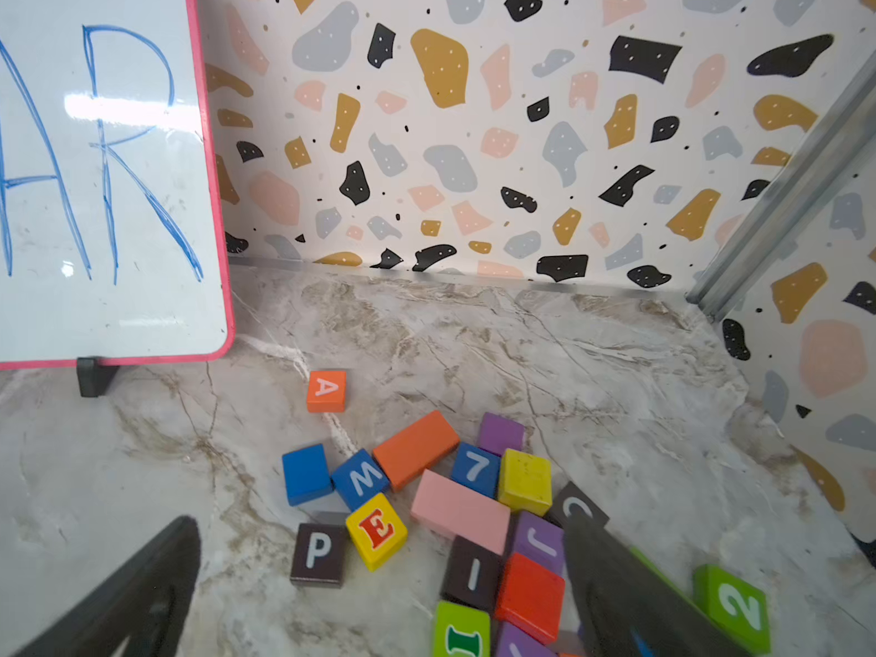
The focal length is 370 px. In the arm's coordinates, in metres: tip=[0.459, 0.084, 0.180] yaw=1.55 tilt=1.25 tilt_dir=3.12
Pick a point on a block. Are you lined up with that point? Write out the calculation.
Block: at (326, 390)
Going straight down, the gripper lands at: (384, 640)
Offset right in the image ≈ -0.048 m
Offset up in the image ≈ 0.144 m
Image right, in the arm's axes = (cos(yaw), sin(yaw)) = (cos(1.55), sin(1.55)) = (0.021, 1.000)
Image up, in the arm's axes = (-sin(yaw), cos(yaw)) = (-1.000, 0.021)
Move = offset right * image right + offset up * image up = -0.048 * (0.021, 1.000) + 0.144 * (-1.000, 0.021) = (-0.145, -0.045) m
Goal = tip + move = (0.459, 0.084) + (-0.145, -0.045) = (0.314, 0.039) m
Length of the move = sqrt((-0.145)^2 + (-0.045)^2) = 0.152 m
Lined up (within 0.02 m)? 0.152 >= 0.02, so no
